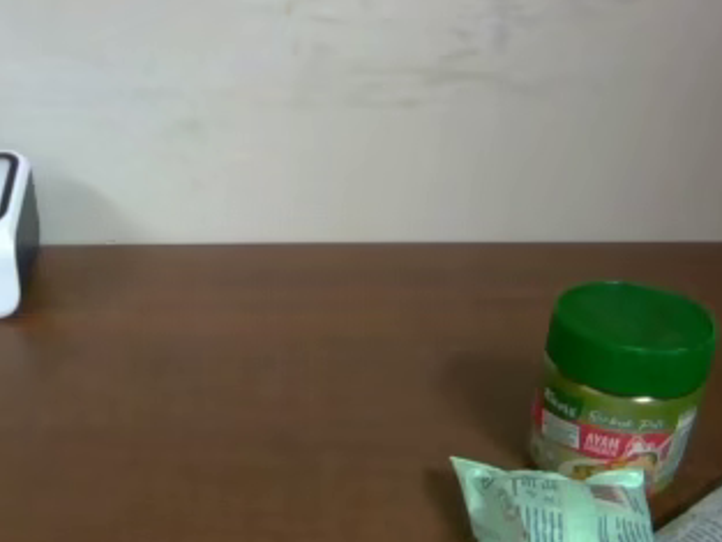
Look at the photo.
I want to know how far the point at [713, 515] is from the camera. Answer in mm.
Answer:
347mm.
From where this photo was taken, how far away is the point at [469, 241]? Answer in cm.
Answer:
63.7cm.
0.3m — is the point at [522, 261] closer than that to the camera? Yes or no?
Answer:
No.
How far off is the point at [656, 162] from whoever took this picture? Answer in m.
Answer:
0.617m.
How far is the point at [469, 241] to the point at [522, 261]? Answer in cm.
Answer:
5.1cm.
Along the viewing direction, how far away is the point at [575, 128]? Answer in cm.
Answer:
60.0cm.
